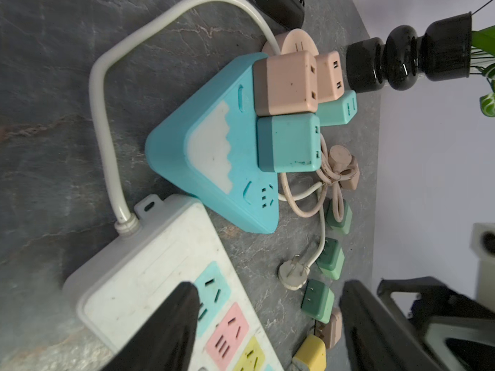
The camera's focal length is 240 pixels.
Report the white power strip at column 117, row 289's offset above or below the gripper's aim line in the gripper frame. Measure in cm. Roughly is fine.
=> Down by 2 cm.
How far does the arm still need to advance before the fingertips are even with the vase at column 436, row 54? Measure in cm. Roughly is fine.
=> 34 cm.
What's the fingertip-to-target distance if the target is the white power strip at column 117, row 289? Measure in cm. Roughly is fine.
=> 8 cm.
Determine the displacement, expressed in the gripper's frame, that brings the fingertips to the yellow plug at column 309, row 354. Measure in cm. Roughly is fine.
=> Right by 6 cm, down by 26 cm and forward by 10 cm.
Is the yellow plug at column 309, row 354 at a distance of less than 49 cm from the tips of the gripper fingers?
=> Yes.
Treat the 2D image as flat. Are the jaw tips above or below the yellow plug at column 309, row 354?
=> Above.
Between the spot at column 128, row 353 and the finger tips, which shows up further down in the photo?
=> The spot at column 128, row 353.
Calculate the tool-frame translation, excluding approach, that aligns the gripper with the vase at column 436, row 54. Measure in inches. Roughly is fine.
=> Right by 10 in and up by 2 in.
